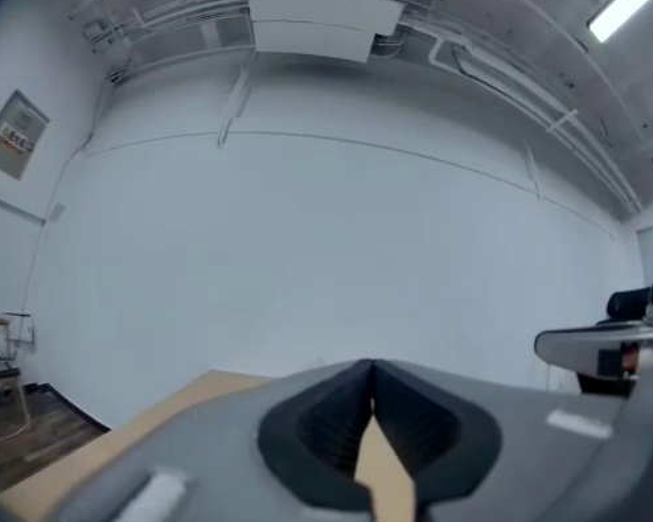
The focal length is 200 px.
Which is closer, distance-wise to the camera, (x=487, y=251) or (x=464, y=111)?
(x=487, y=251)

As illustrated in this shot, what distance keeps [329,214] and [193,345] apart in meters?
0.857

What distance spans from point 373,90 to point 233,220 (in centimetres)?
124.3

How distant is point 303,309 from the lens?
2.767 ft

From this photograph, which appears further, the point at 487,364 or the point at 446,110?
the point at 446,110

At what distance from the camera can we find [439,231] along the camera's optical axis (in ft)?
3.081

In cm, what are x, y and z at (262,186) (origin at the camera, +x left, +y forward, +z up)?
(31.4, 93.0, 35.4)

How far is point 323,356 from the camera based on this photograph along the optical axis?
812 millimetres

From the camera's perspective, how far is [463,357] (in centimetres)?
81.6

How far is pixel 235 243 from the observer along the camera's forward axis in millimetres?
877

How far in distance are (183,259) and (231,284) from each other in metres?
0.276

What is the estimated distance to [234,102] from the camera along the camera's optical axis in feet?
3.217

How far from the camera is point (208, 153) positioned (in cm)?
95.0

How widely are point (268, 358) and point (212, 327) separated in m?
0.283

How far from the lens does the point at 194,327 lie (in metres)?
0.802

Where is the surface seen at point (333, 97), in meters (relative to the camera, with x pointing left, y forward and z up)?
(-0.011, 1.072, 1.045)

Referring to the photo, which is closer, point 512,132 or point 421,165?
point 421,165

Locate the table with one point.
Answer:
(389, 484)
